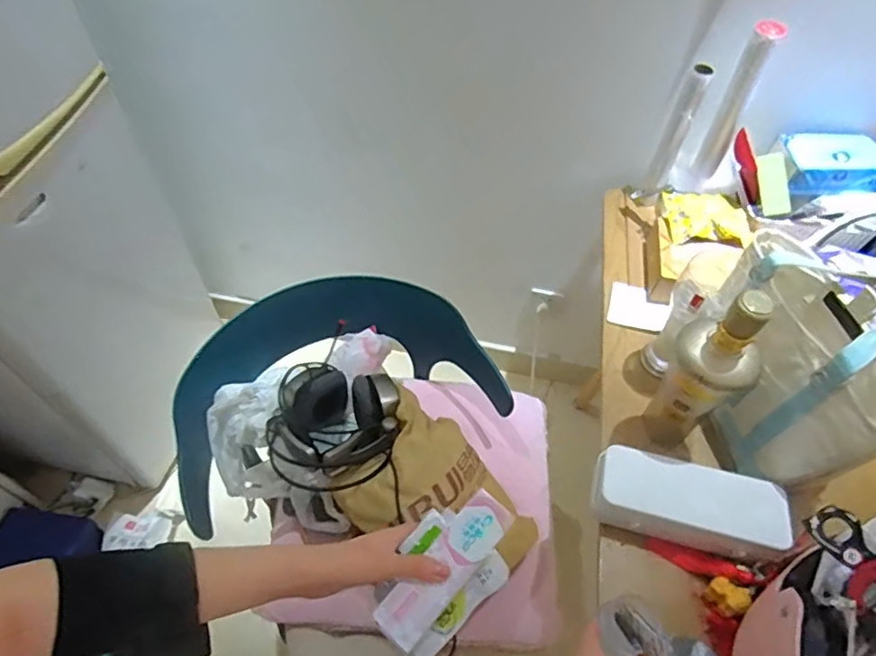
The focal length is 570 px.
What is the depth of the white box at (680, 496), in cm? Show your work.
Endpoints: (592, 481), (793, 530)
Real size ≈ 25.3 cm
Size in the image = sqrt((793 - 592)^2 + (530 - 481)^2) = 207 px
Distance = focal length * real size / size in the image = 570 * 25.3 / 207 = 69.7 cm
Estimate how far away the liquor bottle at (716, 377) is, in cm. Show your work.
Endpoints: (642, 415), (772, 315)
Real size ≈ 19.8 cm
Size in the image = sqrt((772 - 642)^2 + (415 - 315)^2) = 164 px
Distance = focal length * real size / size in the image = 570 * 19.8 / 164 = 68.8 cm
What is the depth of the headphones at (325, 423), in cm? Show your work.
Endpoints: (267, 428), (399, 428)
Real size ≈ 19.8 cm
Size in the image = 399 - 267 = 132 px
Distance = focal length * real size / size in the image = 570 * 19.8 / 132 = 85.5 cm
